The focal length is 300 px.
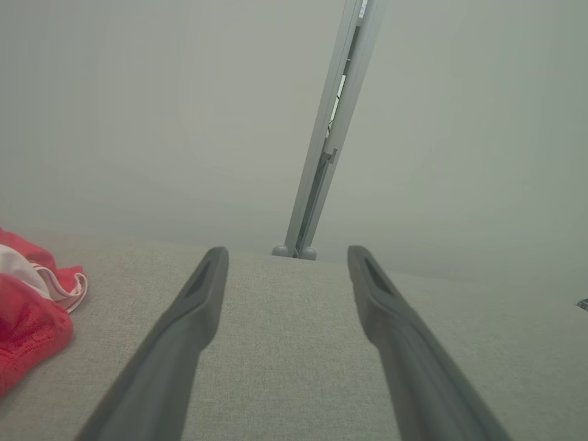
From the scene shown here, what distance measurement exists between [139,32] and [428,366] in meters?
0.685

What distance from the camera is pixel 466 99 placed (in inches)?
26.39

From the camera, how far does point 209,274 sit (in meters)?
0.091

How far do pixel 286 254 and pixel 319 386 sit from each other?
52.4 centimetres

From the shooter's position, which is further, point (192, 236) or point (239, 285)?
point (192, 236)

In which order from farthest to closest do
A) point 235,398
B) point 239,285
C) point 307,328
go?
point 239,285
point 307,328
point 235,398

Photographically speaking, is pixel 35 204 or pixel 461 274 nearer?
pixel 35 204

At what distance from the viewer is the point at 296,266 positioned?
1.517 feet

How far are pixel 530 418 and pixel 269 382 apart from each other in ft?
0.867

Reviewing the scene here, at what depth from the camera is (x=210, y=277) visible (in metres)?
0.090

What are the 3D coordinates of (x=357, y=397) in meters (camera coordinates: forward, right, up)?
(0.259, 0.057, -0.158)

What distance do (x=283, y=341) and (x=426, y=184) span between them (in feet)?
1.967

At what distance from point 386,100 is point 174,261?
54.5cm

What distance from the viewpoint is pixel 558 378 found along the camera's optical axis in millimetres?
348

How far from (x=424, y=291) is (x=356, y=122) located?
39.2 cm

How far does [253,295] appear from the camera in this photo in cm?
36.0

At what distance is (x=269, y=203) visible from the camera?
721 mm

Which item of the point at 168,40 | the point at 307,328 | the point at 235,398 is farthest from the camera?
the point at 168,40

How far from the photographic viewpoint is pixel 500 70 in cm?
65.0

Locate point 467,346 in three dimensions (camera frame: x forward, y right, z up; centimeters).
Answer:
(35.9, 21.4, -15.5)

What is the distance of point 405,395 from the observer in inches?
2.43

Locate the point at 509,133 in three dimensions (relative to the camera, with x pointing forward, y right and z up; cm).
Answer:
(70.8, 51.0, 20.6)

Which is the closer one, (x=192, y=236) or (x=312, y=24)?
(x=312, y=24)
